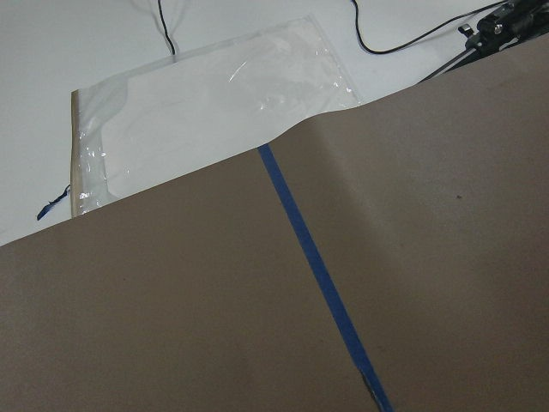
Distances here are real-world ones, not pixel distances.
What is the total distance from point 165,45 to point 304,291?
0.481 metres

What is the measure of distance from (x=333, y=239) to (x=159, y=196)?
0.510 ft

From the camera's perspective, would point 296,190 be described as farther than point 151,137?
No

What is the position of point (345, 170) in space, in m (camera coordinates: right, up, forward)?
(0.058, 0.031, 0.331)

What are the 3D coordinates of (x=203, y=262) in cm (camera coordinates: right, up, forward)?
(-5.6, -4.2, 31.3)

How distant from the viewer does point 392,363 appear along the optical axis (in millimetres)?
258

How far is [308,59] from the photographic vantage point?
55.1 centimetres

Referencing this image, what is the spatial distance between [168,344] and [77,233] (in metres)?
0.133

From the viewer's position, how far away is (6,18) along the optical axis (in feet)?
2.310

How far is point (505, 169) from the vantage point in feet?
1.025

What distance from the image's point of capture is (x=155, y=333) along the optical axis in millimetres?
292

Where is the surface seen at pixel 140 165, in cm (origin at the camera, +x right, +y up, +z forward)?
(-16.9, 5.4, 50.0)

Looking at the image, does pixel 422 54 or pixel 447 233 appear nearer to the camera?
pixel 447 233

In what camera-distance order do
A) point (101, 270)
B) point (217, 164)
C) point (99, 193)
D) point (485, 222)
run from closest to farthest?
1. point (485, 222)
2. point (101, 270)
3. point (217, 164)
4. point (99, 193)

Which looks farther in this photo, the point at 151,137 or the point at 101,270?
the point at 151,137

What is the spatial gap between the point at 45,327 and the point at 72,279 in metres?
0.040

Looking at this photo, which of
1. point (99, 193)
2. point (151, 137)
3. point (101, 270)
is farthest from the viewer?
point (151, 137)

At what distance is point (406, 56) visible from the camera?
1.740 ft

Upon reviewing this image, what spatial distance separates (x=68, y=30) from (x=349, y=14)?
46.0cm

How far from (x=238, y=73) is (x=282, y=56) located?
66mm

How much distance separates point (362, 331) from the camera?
0.270 meters

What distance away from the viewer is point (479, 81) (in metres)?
0.358

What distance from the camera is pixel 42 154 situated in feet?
1.757
